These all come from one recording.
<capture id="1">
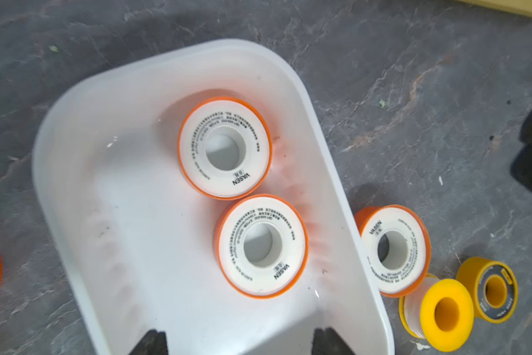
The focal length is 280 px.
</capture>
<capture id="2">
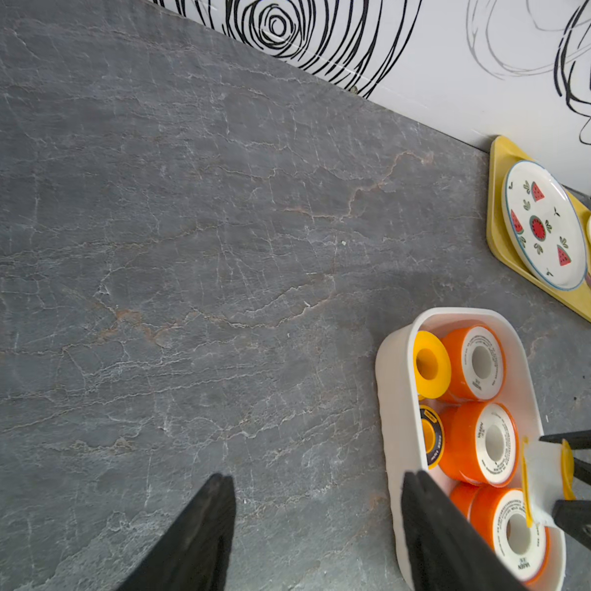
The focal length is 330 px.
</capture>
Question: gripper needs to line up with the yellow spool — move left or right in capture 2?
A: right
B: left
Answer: A

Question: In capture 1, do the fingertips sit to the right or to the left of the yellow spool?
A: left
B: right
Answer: A

